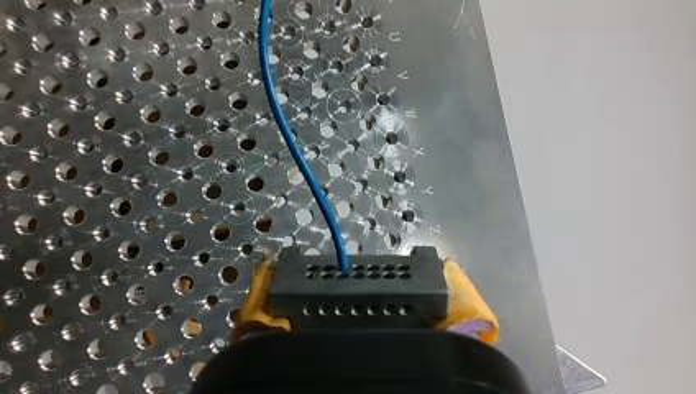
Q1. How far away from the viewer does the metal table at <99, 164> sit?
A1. Its depth is about 8.8 in.

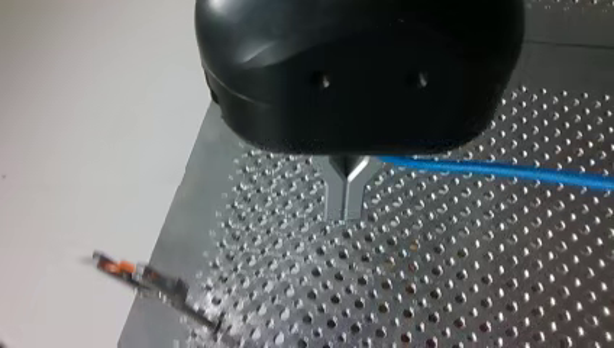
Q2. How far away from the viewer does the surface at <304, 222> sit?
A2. Its depth is about 15.9 in.

